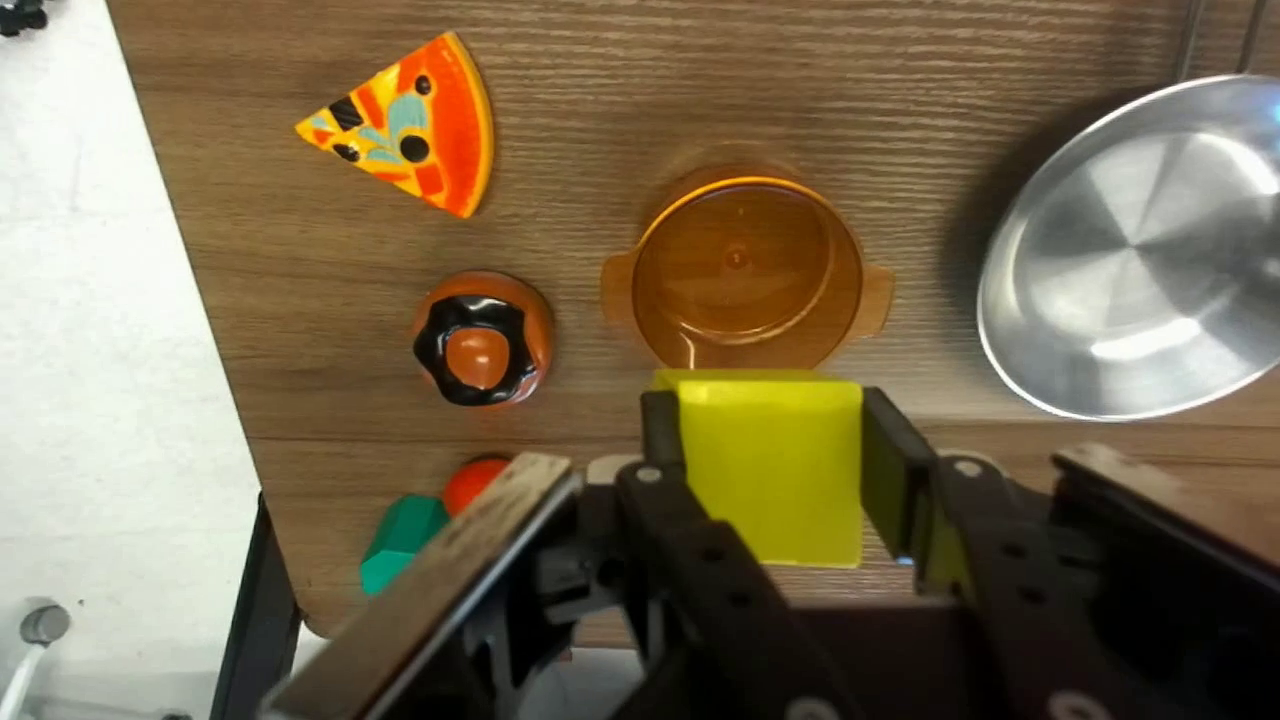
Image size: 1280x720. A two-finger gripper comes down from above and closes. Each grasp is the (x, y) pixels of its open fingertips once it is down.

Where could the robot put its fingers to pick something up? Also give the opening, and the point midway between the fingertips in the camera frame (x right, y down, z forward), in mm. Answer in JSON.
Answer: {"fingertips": [[399, 286], [574, 368]], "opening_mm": 80, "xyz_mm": [-63, -13, 309]}

